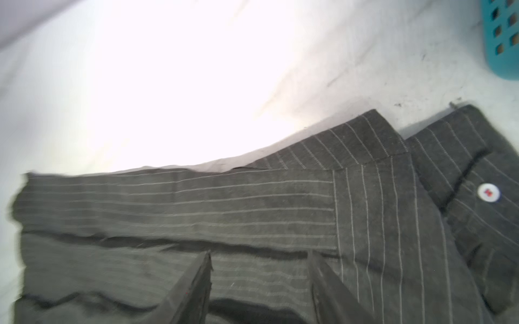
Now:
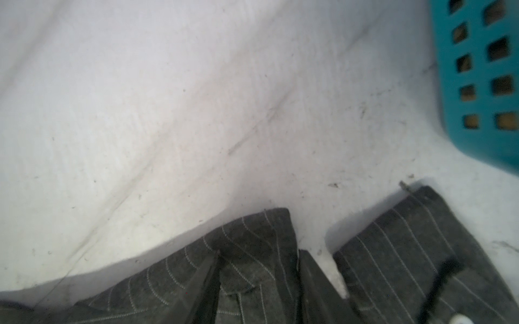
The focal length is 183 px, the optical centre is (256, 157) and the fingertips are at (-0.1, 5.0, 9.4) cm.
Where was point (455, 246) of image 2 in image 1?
[487, 141]
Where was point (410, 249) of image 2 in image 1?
[451, 143]
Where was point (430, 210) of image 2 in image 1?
[468, 116]
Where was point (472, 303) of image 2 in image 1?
[498, 177]
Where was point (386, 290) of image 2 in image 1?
[431, 167]
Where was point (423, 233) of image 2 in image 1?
[462, 132]
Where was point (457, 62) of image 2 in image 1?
[492, 14]
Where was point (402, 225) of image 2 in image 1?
[446, 127]
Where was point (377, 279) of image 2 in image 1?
[425, 159]
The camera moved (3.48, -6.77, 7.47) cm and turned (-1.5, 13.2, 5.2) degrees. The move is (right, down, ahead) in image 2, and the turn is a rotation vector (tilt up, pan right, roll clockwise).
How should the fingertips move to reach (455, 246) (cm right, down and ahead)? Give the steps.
In image 1: (487, 141)
Lens distortion: small
Corrected for the turn = (487, 141) rotated by (1.5, -13.2, -5.2) degrees = (400, 125)
Disparity in y = 125 - 246 = -121 px
Pixels from centre = 125 - 157 = -32 px
Depth = (focal length * move down - pixels from centre * move ahead) / disparity = (183 * (-6.77) - (-32) * 7.47) / (-121) = (-1238.91 - (-239.04)) / (-121) = -999.87 / (-121) = 8.3 cm
Right of the camera ~ 9.0 cm
Down from the camera ~ 3.8 cm
From the fingertips = (right, down, depth) - fingertips = (9.0, 3.8, 8.3) - (-0.1, 5.0, 9.4) = (9.1, -1.2, -1.1) cm
Would the fingertips close on that exact spot? no
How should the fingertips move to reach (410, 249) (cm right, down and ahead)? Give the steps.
In image 1: (451, 143)
Lens distortion: small
Corrected for the turn = (451, 143) rotated by (1.5, -13.2, -5.2) degrees = (376, 128)
Disparity in y = 128 - 249 = -121 px
Pixels from centre = 128 - 157 = -29 px
Depth = (focal length * move down - pixels from centre * move ahead) / disparity = (183 * (-6.77) - (-29) * 7.47) / (-121) = (-1238.91 - (-216.63)) / (-121) = -1022.28 / (-121) = 8.4 cm
Right of the camera ~ 7.1 cm
Down from the camera ~ 4.0 cm
From the fingertips = (right, down, depth) - fingertips = (7.1, 4.0, 8.4) - (-0.1, 5.0, 9.4) = (7.2, -1.0, -1.0) cm
Would the fingertips close on that exact spot? no
